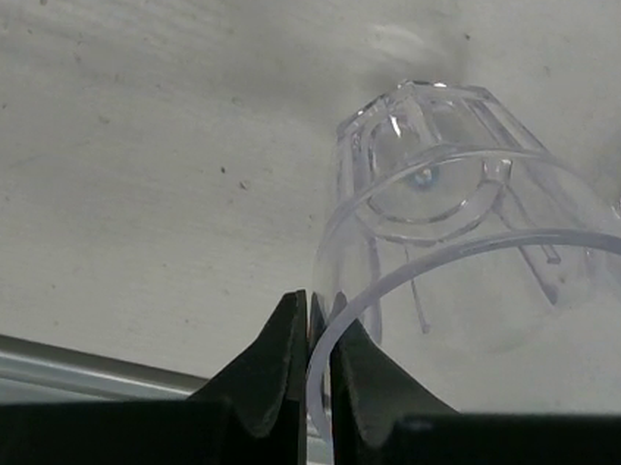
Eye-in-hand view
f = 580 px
Report the point-to-point distance between the spot at x=467, y=217 and the spot at x=6, y=28.
[a] 11 centimeters
[b] 17 centimeters
Answer: [b]
What's the camera's distance to the spot at x=467, y=217?
[a] 43 centimeters
[b] 21 centimeters
Answer: [b]
If I'm looking through this camera, how far away is the spot at x=30, y=370?
[a] 15 centimeters
[b] 28 centimeters
Answer: [b]
